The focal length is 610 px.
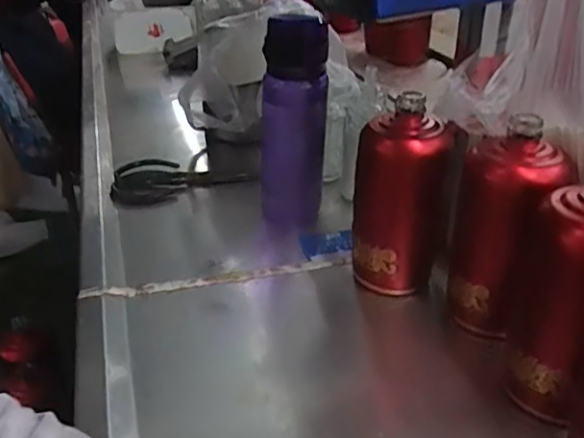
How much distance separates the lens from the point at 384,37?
48.26 inches

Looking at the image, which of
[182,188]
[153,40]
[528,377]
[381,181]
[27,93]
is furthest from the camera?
[153,40]

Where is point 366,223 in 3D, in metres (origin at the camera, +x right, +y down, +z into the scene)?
(0.073, 0.004, 0.606)

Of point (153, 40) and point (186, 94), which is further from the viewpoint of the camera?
point (153, 40)

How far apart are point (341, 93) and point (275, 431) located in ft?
1.44

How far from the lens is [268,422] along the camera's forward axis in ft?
2.18

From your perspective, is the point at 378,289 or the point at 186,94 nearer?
the point at 378,289

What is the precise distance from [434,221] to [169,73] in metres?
0.87

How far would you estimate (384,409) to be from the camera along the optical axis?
0.70m

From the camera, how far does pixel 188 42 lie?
138.0cm

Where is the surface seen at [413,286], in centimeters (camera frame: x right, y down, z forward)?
(12.0, 6.7, 61.3)

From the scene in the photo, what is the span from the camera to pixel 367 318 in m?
0.64

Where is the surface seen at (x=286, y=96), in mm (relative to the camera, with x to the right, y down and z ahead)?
(-6, -132, 661)

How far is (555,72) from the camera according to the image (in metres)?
0.50

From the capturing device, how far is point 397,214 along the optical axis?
0.58 m

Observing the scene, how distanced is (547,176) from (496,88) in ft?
0.26

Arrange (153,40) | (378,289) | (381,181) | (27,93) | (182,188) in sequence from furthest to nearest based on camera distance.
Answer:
(153,40), (27,93), (182,188), (378,289), (381,181)

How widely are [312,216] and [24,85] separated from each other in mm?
846

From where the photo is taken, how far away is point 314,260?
2.103 feet

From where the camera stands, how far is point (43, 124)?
1.31m

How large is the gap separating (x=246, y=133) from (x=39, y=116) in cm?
64.8

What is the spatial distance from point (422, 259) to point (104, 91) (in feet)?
2.55

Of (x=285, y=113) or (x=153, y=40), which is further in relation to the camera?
(x=153, y=40)
